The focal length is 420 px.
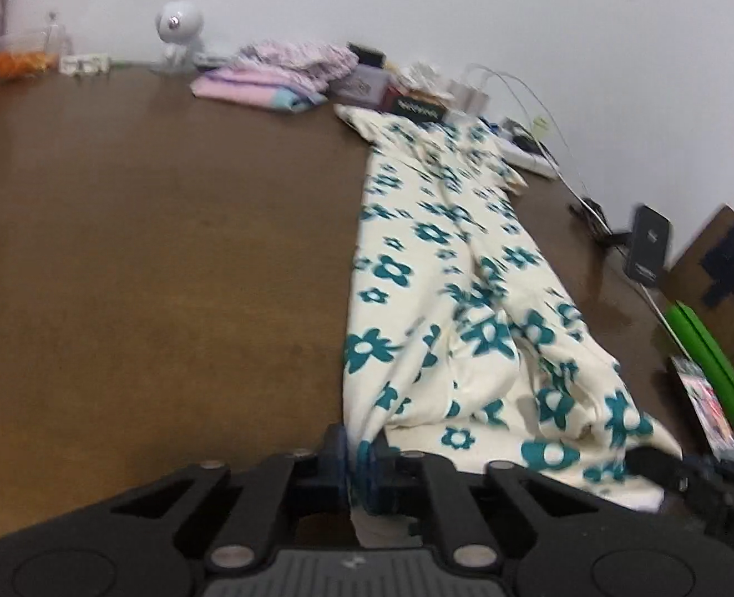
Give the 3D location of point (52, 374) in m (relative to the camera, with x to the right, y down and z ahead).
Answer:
(-0.143, 0.031, 0.146)

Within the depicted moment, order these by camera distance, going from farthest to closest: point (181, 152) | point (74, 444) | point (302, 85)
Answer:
point (302, 85) > point (181, 152) > point (74, 444)

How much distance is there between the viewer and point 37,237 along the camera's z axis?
0.205m

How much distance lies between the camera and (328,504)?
0.092 meters

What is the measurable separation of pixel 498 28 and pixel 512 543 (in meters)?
0.838

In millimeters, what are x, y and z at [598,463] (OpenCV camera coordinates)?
(112, 76, 163)

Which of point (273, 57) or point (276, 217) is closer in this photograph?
point (276, 217)

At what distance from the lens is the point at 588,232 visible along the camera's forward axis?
514 mm

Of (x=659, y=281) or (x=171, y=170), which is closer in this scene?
(x=171, y=170)

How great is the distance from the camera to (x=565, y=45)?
25.72 inches

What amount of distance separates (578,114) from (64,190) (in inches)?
35.79

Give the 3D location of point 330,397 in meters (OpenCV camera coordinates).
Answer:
(-0.017, 0.046, 0.187)

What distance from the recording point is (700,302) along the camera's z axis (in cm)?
69.3

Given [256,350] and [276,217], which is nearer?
[256,350]

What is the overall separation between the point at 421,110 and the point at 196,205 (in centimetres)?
51.0

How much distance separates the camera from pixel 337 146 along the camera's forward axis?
1.474 feet

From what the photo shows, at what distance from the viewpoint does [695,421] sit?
25.5 centimetres

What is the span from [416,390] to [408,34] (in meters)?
0.713

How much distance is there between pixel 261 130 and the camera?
17.02 inches

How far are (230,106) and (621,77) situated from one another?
0.803 metres

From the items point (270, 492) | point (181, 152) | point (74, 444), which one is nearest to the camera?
point (270, 492)

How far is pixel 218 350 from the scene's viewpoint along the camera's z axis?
188 millimetres

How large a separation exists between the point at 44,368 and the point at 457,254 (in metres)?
0.266
